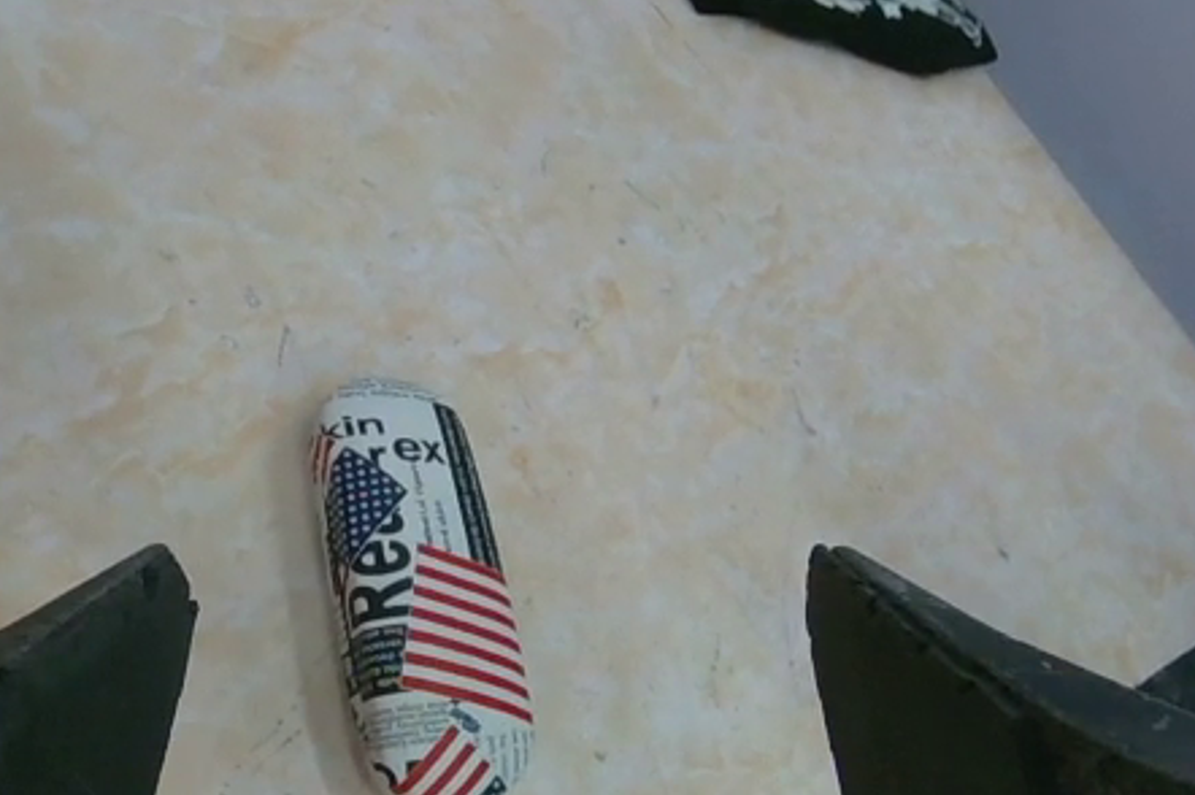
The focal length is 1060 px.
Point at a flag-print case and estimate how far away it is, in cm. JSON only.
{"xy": [433, 669], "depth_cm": 34.9}
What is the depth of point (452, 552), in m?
0.374
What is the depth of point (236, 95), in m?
0.488
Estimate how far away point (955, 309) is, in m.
0.616
